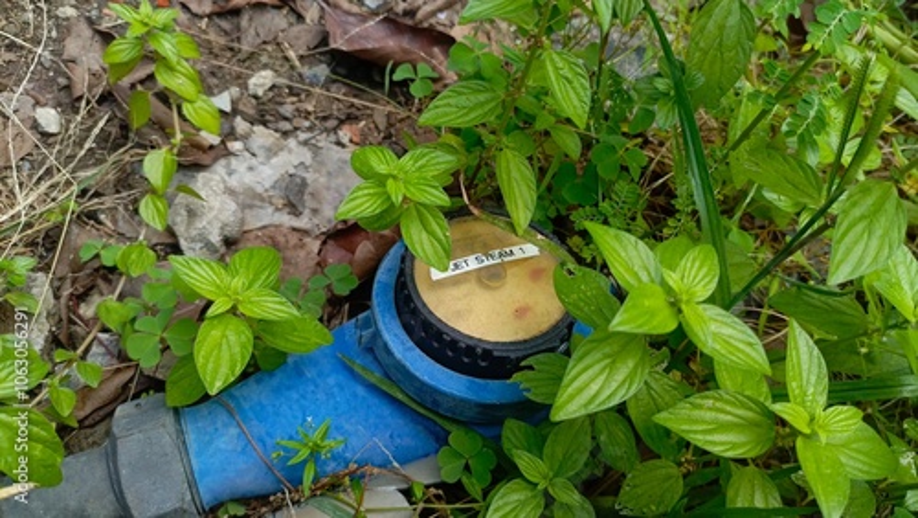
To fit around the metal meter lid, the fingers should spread 8 cm.
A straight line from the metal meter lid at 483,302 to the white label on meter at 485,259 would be 2 cm long.
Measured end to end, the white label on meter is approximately 5 cm.
